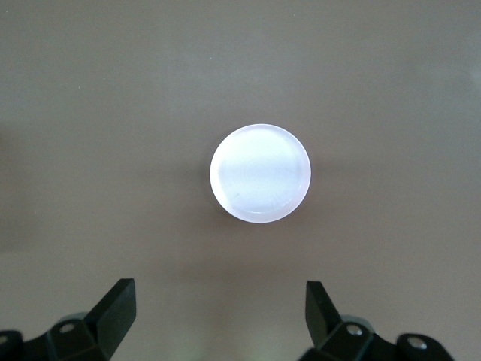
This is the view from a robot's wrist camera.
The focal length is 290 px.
> 10 cm of clearance, enough for the pale pink plate located at 261,172?
no
> What is the distance between the camera and the pale pink plate located at 261,172?
In this image, the depth of the pale pink plate located at 261,172 is roughly 54.5 cm.
